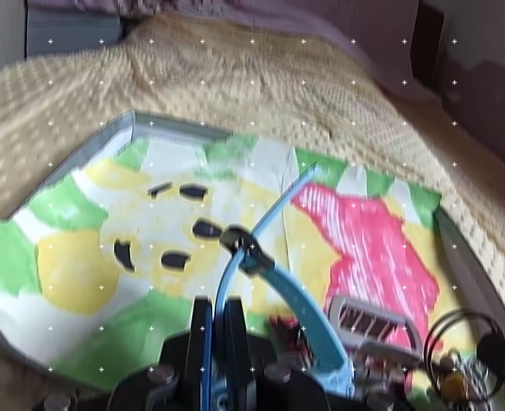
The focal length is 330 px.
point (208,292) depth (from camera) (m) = 0.185
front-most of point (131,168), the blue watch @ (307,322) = blue watch @ (307,322)
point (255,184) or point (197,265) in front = point (197,265)
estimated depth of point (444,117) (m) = 1.192
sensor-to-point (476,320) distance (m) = 0.232
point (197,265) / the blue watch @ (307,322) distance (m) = 0.097
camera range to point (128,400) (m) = 0.060
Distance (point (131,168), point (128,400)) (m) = 0.232
